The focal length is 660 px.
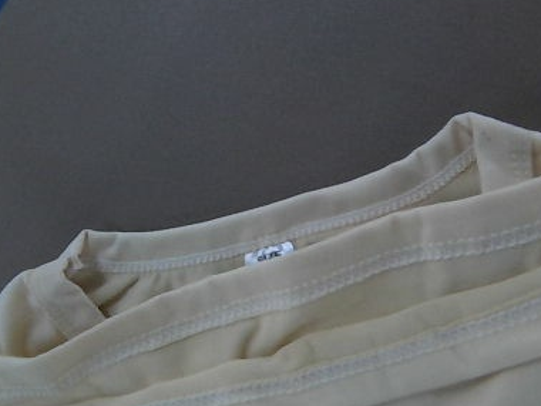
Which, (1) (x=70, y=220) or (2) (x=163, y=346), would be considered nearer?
(2) (x=163, y=346)

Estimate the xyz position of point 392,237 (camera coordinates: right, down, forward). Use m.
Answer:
(0.042, 0.012, 0.223)

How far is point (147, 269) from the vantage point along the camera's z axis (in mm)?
263

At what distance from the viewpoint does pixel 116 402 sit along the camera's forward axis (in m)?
0.256

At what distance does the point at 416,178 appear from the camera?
0.233 metres

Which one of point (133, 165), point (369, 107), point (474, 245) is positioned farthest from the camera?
point (133, 165)

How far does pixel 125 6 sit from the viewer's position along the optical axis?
0.271 metres

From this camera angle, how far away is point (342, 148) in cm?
24.5

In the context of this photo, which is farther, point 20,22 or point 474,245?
point 20,22

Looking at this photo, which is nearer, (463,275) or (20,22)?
(463,275)

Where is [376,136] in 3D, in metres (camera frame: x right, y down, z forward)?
(0.039, -0.025, 0.242)

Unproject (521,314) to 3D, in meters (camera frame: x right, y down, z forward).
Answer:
(0.081, 0.036, 0.207)

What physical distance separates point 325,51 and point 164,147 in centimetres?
7.3

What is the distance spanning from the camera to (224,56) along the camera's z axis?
259 mm

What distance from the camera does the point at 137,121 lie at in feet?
0.879

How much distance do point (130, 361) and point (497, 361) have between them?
0.451 feet

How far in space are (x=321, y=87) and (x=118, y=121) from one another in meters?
0.083

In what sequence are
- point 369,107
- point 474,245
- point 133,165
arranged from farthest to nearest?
point 133,165 → point 369,107 → point 474,245

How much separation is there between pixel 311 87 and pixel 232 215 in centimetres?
5.6

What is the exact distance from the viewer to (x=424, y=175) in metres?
0.232

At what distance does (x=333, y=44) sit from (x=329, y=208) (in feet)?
0.200

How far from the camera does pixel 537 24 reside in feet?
0.742

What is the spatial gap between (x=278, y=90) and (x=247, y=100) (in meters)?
0.013
